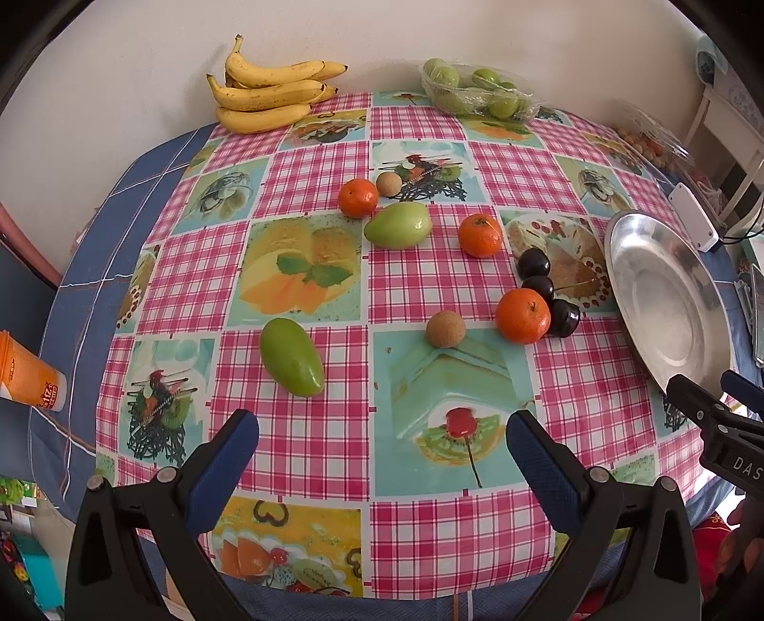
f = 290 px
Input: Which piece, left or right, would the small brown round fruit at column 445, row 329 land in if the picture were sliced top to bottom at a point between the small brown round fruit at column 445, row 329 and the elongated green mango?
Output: right
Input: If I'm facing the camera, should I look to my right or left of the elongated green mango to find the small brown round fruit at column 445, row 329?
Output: left
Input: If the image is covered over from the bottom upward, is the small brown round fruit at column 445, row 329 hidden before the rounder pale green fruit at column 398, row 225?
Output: yes
